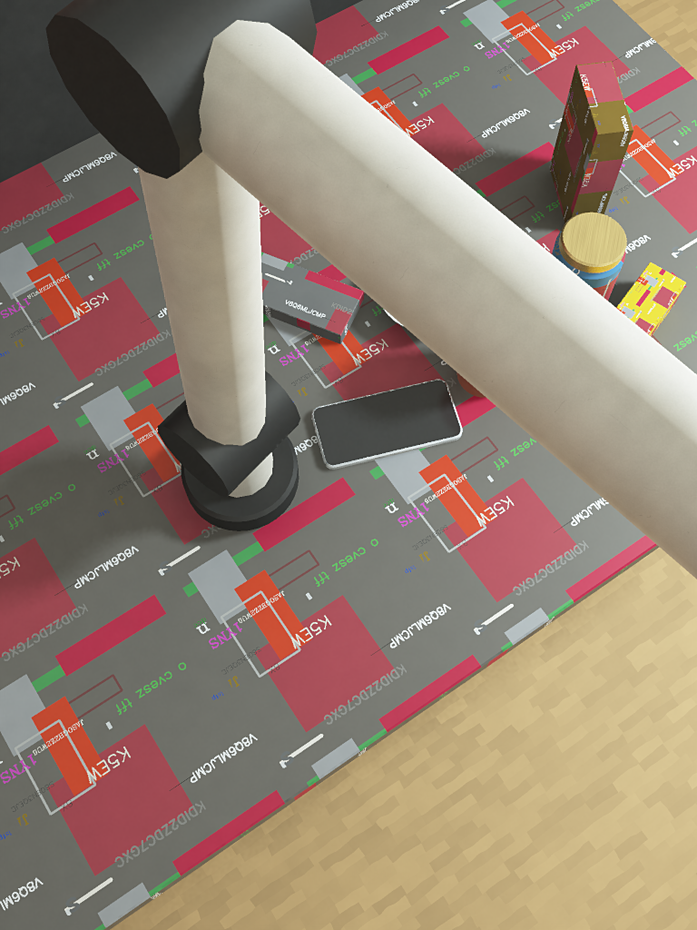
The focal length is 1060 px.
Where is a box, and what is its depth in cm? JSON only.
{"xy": [590, 141], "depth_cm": 111.8}
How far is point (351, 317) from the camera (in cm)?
118.2
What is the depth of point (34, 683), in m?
1.03
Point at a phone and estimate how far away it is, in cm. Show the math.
Pixel: (386, 424)
Edge pixels: (317, 440), (454, 407)
Apparent size = √((454 - 317)² + (440 - 407)²) = 141 px
Actual size ≈ 15.2 cm
Depth = focal length · actual size / apparent size = 1060 · 15.2 / 141 = 114.3 cm
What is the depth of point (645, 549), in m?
1.09
